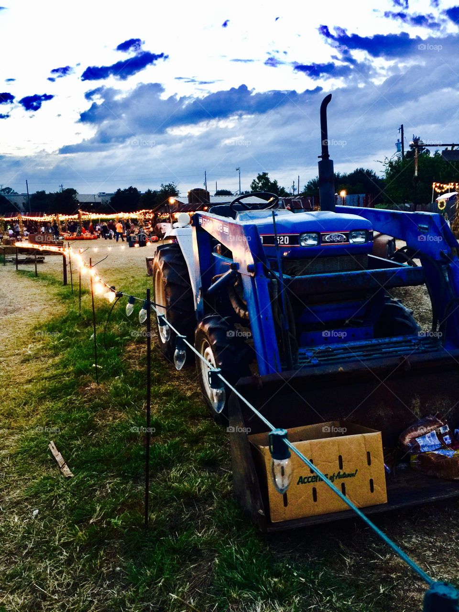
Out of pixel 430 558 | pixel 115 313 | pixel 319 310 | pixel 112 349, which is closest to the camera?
pixel 430 558

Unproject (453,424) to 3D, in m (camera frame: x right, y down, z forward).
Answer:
(1.54, 0.81, 3.26)

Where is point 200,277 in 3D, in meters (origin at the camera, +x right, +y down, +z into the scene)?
(-0.30, -0.29, 4.89)

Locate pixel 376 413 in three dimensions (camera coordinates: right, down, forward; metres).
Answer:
(0.99, 0.73, 3.20)

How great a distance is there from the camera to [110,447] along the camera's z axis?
11.9 ft

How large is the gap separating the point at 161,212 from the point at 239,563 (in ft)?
171

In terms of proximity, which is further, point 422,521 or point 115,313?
point 115,313

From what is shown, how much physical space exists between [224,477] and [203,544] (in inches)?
25.9

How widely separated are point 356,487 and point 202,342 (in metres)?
1.74

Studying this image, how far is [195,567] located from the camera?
2391mm

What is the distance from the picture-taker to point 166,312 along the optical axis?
17.5 feet

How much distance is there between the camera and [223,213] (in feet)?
16.7

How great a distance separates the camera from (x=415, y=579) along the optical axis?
88.8 inches

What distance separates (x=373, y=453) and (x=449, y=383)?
981 mm

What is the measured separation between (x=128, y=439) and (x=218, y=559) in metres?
1.60

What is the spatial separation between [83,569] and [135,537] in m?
0.31

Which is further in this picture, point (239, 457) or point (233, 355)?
point (233, 355)

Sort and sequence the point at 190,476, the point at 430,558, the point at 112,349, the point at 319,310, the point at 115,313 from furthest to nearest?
the point at 115,313, the point at 112,349, the point at 319,310, the point at 190,476, the point at 430,558

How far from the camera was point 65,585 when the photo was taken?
233 centimetres

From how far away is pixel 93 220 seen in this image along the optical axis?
50.0 m

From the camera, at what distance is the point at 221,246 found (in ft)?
16.3

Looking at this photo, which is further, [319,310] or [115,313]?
[115,313]

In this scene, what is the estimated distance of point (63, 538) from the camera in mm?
2656
